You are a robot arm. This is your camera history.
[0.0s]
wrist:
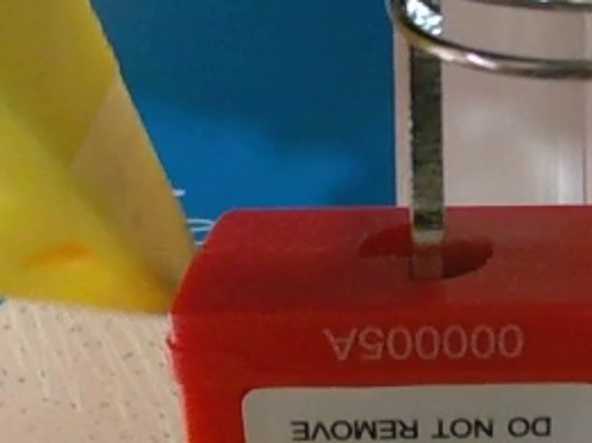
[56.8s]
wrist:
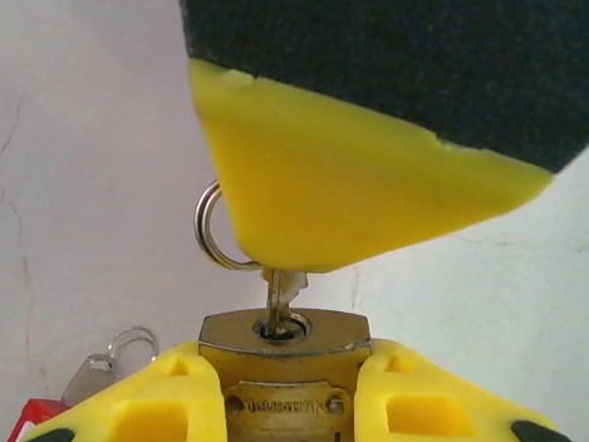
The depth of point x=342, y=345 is 3.3 inches.
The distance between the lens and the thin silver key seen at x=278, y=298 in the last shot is 3.5 inches.
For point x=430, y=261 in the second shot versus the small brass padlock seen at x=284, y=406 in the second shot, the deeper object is point x=430, y=261 in the second shot.
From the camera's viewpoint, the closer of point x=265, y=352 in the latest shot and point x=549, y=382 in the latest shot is point x=265, y=352 in the latest shot.
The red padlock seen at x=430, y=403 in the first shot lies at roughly 2.6 inches from the camera.
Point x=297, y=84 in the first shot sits 22.1 inches from the camera.
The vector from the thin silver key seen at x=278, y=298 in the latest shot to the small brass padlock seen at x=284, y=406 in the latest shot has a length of 0.7 inches.
